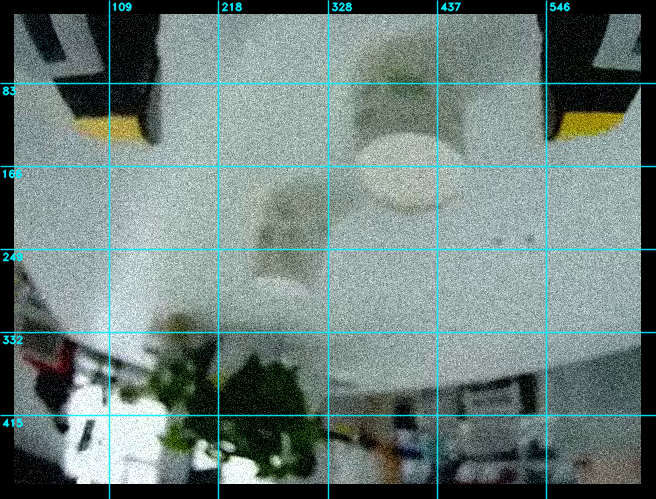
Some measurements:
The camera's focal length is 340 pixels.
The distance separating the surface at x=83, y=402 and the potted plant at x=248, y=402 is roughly 4541 mm.
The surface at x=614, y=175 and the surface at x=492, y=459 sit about 5128 mm from each other.
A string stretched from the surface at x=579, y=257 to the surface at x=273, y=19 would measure 368 mm.
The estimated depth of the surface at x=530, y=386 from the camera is 2083 mm.
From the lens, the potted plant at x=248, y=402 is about 566 mm away.
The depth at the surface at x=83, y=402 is 3318 mm.
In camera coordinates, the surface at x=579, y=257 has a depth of 300 mm.
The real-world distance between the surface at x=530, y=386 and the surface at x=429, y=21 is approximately 2702 mm.
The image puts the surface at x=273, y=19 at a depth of 162 mm.
